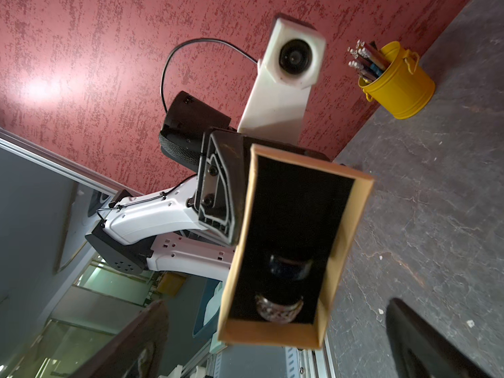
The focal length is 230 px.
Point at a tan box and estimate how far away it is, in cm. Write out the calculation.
Location: (231, 328)
Opposite edges: (277, 345), (313, 158)
Apparent span = sqrt((313 - 277)^2 + (345 - 158)^2) = 190 px
Actual span: about 7.5 cm
Distance = focal length * actual span / apparent span = 230 * 7.5 / 190 = 9.1 cm
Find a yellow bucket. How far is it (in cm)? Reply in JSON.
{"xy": [403, 90], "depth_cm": 43.7}
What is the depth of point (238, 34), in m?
0.52
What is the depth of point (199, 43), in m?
0.52
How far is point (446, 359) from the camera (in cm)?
6.6
